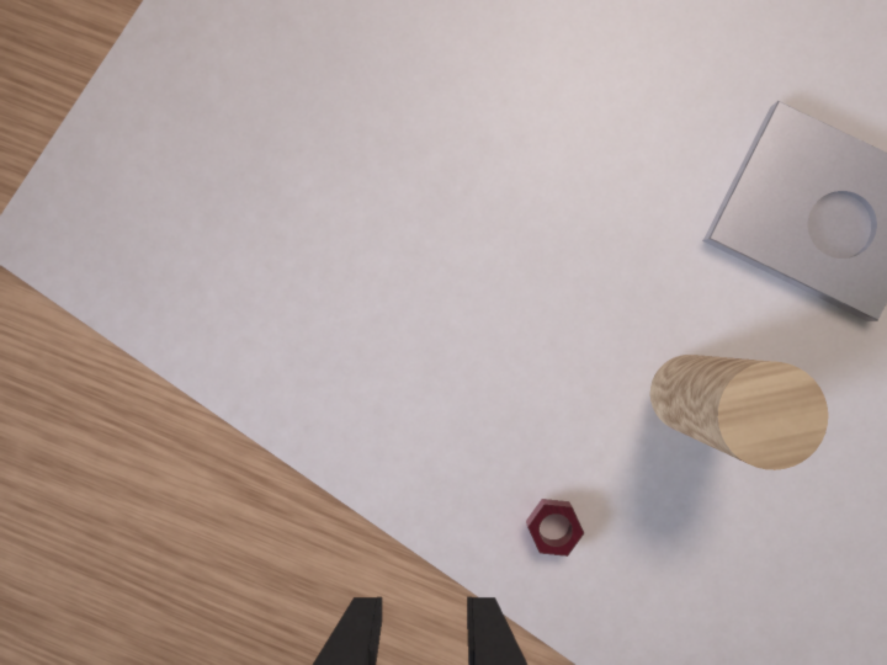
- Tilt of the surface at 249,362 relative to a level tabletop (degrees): 0
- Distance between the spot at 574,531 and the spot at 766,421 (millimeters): 99
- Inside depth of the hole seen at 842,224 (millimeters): 4
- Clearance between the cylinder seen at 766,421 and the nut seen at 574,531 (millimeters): 49
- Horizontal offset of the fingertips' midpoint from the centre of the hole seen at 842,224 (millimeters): 186
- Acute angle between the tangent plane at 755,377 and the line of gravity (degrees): 90
